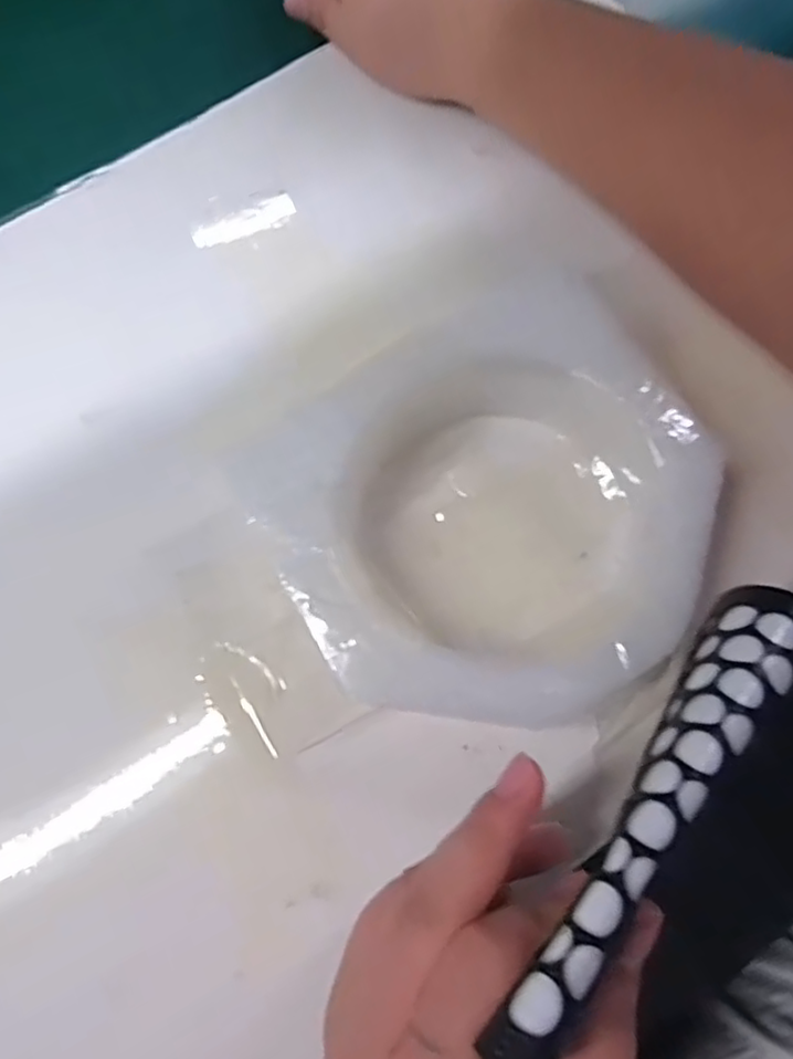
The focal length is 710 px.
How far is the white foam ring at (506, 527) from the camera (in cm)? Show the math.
Edge pixels: (320, 651), (687, 405)
Real size ≈ 15.2 cm
Size in the image = √((687 - 320)² + (651 - 405)²) = 442 px
Distance from the camera = focal length · real size / size in the image = 710 · 15.2 / 442 = 24.4 cm
